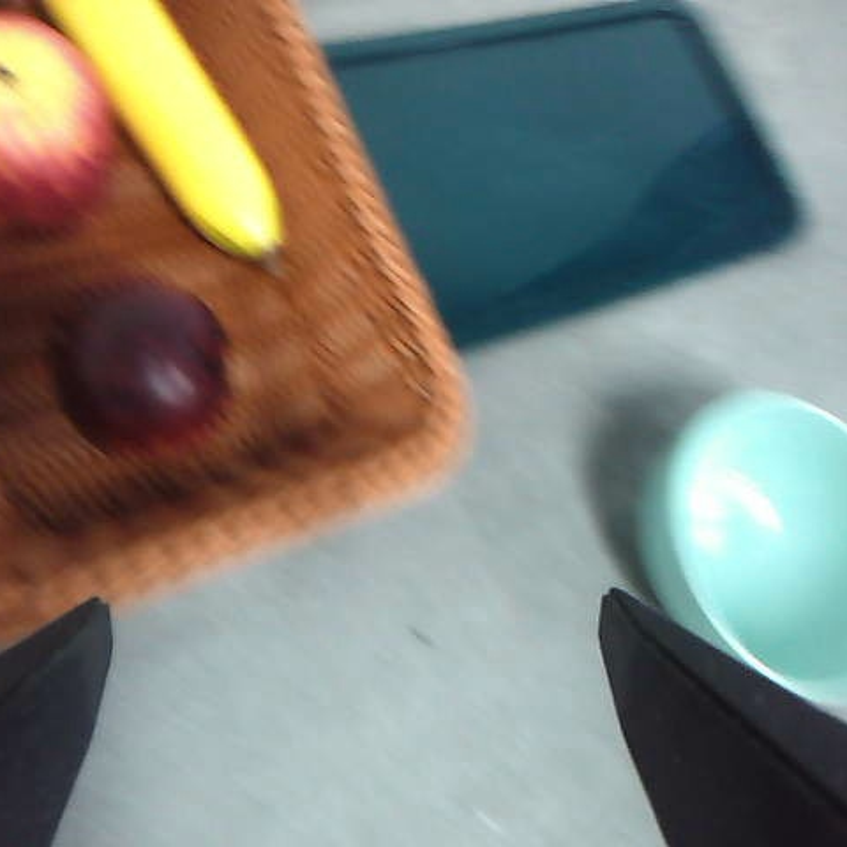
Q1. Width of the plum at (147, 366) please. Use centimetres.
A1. The plum at (147, 366): about 5.7 cm.

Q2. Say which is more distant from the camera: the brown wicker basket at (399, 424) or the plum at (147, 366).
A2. The brown wicker basket is deeper.

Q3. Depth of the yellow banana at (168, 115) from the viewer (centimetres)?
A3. Roughly 30.2 cm.

